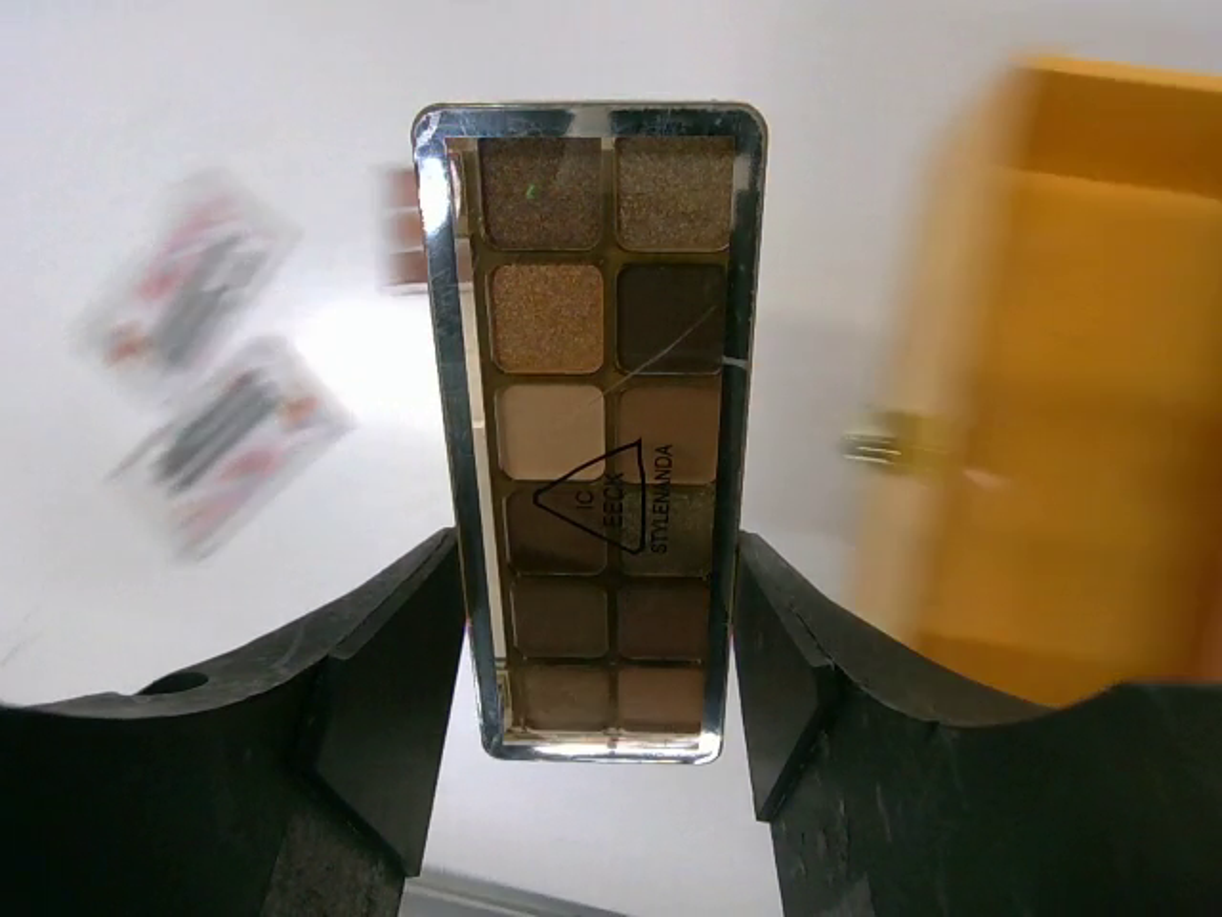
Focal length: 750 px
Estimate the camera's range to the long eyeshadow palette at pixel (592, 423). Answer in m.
roughly 0.127 metres
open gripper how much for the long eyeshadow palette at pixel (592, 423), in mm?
roughly 50 millimetres
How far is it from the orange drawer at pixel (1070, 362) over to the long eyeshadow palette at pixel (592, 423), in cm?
roughly 25.1 centimetres
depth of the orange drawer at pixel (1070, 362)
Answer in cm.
roughly 29.7 centimetres
